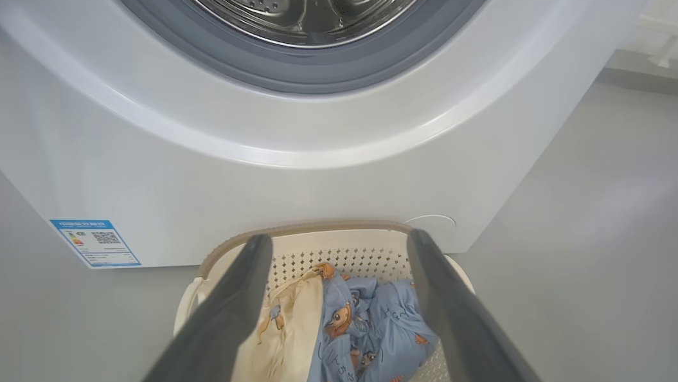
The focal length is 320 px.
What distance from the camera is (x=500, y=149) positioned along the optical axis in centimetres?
37.0

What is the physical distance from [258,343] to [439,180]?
31.3 cm

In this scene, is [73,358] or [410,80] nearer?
[410,80]

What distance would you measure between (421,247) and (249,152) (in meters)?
0.282

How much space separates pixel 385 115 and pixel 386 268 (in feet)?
0.748

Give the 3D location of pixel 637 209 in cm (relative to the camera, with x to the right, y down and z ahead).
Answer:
(72.9, 4.3, 72.7)

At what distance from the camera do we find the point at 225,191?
364 mm

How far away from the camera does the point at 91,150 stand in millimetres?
305

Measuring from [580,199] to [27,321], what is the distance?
41.72 inches

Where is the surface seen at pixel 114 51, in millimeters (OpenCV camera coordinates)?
(-184, -114, 263)

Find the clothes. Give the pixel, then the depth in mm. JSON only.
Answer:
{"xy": [360, 333], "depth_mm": 405}

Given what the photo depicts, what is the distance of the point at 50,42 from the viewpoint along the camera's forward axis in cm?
24.7

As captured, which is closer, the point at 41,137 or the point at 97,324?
the point at 41,137

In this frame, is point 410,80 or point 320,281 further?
point 320,281

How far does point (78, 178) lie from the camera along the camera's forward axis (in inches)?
12.85

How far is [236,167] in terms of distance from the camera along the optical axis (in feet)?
1.123

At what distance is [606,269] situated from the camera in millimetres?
586

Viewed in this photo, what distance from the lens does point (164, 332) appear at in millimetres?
420
